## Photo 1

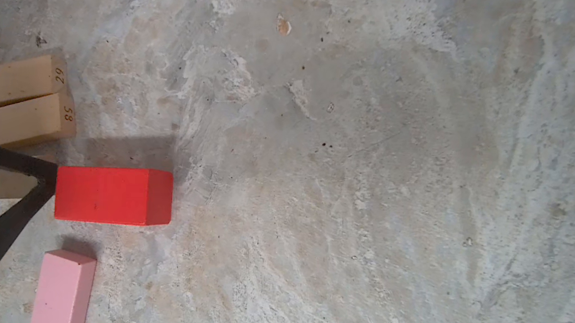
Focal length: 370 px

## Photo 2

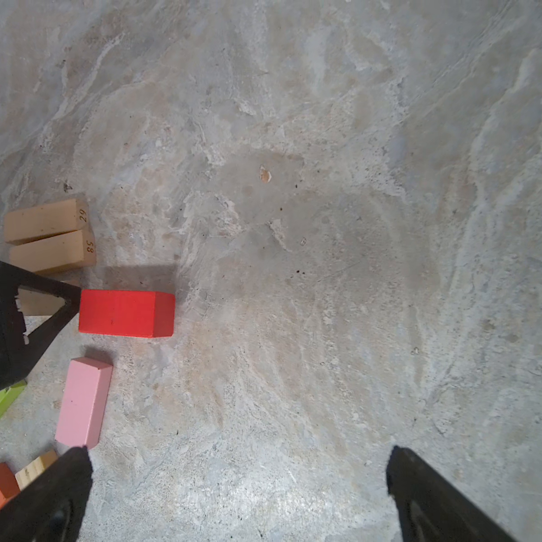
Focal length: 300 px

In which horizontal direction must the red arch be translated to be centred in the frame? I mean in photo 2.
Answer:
right
